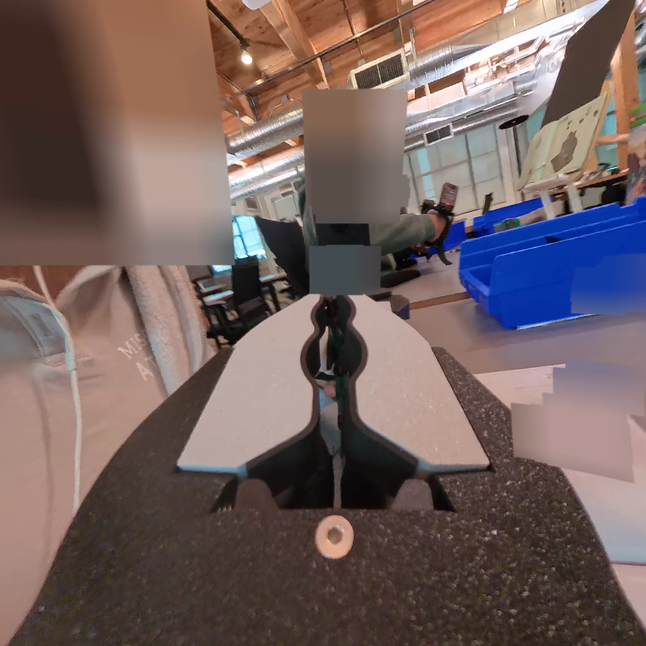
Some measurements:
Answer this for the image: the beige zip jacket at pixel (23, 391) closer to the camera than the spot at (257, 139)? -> Yes.
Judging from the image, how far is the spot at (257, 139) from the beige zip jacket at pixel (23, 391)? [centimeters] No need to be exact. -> 532 cm.
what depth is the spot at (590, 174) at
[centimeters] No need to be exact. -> 324 cm.
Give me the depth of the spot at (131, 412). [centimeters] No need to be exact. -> 24 cm.
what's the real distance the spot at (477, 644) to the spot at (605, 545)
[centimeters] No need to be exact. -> 17 cm.
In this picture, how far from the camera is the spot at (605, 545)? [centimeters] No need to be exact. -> 15 cm.
